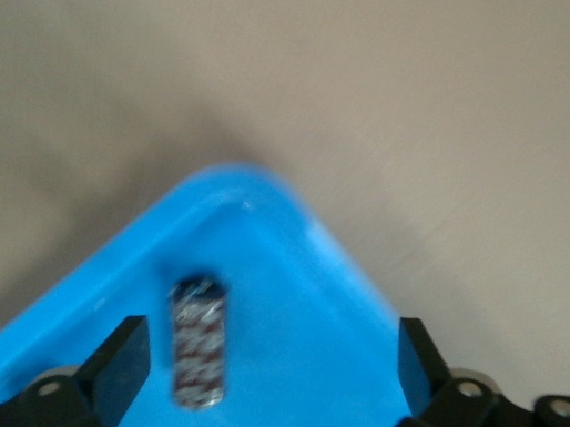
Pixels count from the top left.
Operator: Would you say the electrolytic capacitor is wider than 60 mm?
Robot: no
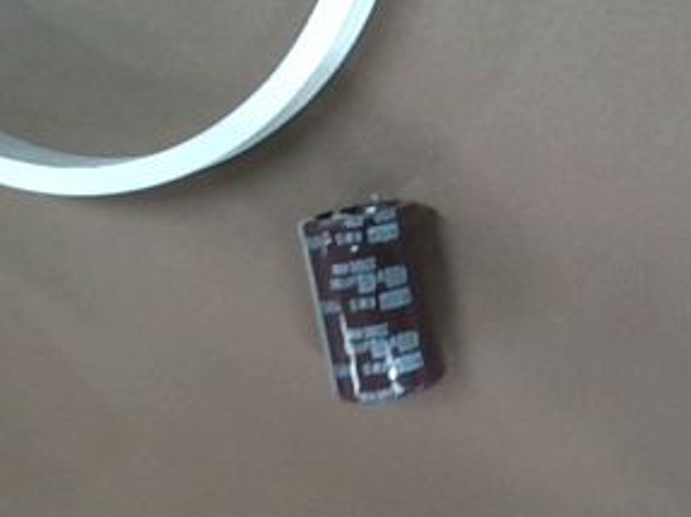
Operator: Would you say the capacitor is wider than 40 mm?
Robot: no
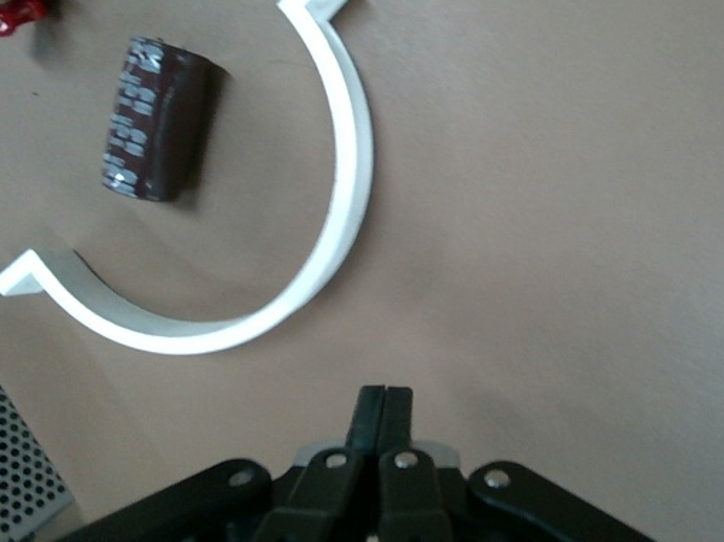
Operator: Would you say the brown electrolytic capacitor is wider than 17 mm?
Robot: yes
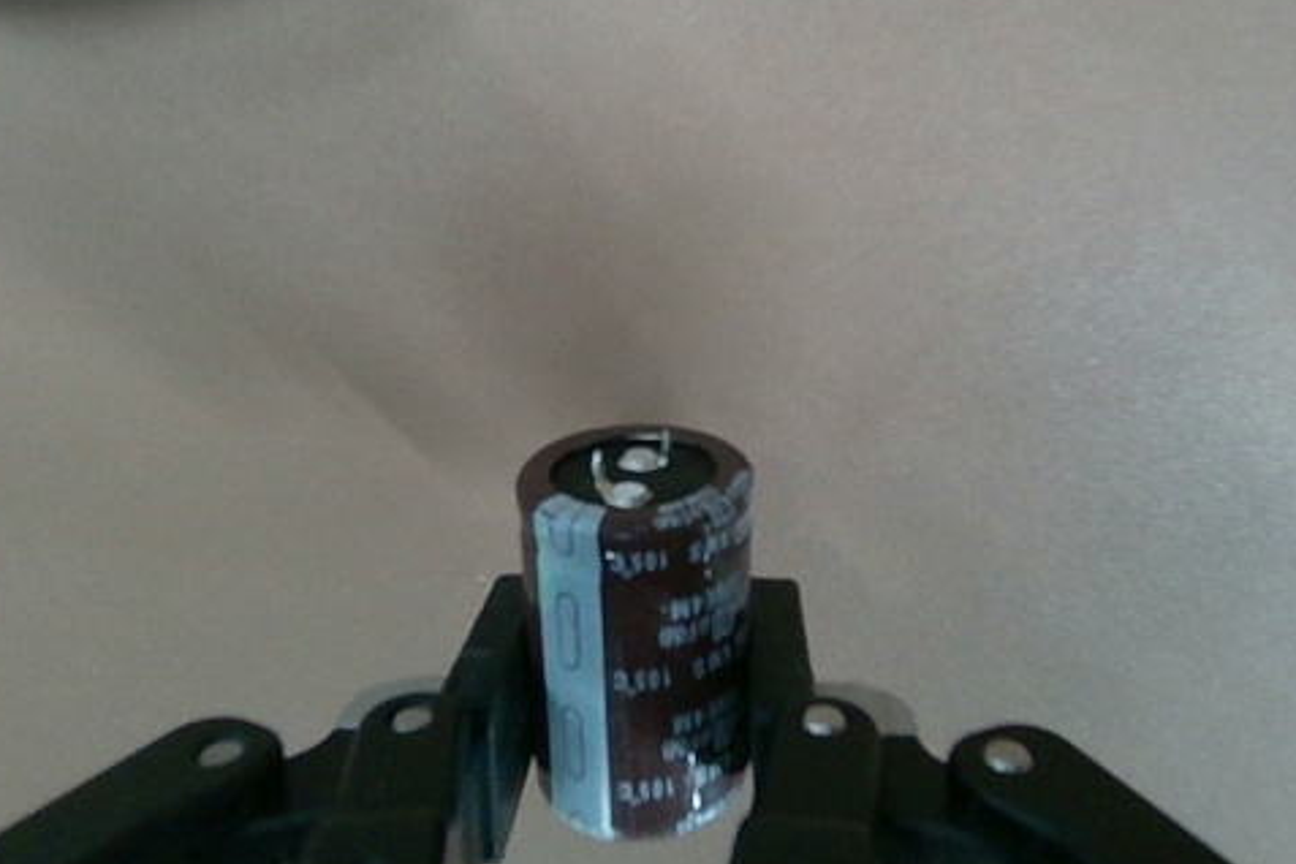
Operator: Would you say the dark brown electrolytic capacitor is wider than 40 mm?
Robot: no
